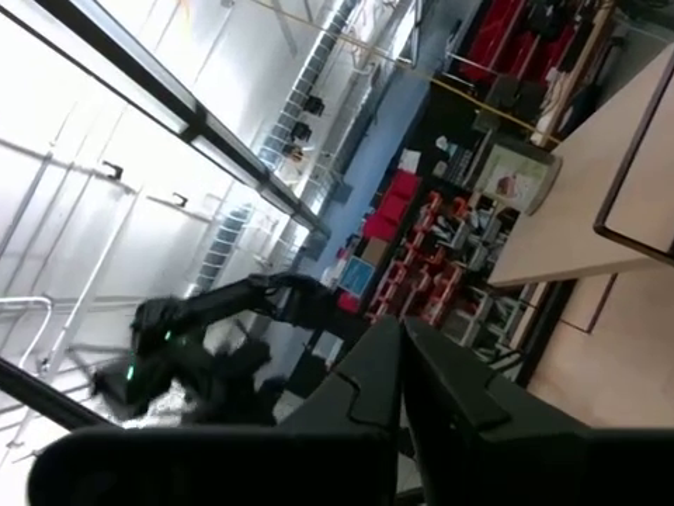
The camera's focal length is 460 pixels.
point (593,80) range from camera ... 3.025 metres
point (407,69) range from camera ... 4.041 metres
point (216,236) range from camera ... 4.135 metres
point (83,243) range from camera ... 3.056 metres
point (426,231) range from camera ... 2.589 metres
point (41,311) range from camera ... 3.011 metres
